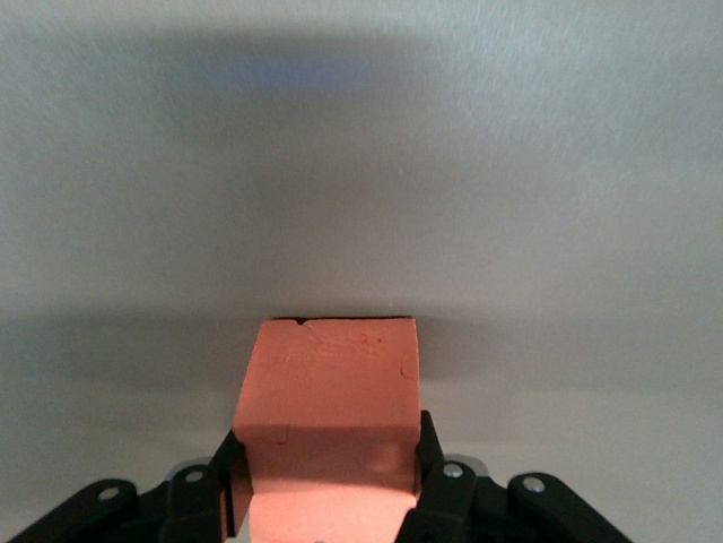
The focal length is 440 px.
Camera-to-orange block at [330, 417] range? Answer in a sentence.
Answer:
From the lens, the orange block at [330, 417] is about 133 millimetres away.
The surface at [269, 456] — depth? Tell me briefly.
Answer:
The camera depth at the surface at [269, 456] is 135 millimetres.
For the surface at [417, 195] and the surface at [176, 356], which is farther from the camera? Answer in a sentence.
Answer:
Out of the surface at [417, 195] and the surface at [176, 356], the one further from the camera is the surface at [176, 356].
